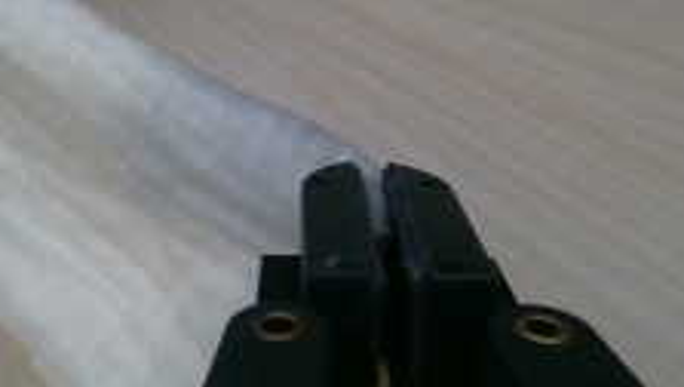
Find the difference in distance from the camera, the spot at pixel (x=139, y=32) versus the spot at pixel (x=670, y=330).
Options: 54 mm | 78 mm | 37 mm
54 mm
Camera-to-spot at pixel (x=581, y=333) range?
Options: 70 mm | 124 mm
70 mm
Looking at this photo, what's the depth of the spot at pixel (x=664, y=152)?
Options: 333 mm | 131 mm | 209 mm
209 mm
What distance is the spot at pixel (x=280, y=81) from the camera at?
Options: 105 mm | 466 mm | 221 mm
221 mm
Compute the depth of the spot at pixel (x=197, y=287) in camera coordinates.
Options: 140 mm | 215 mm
140 mm
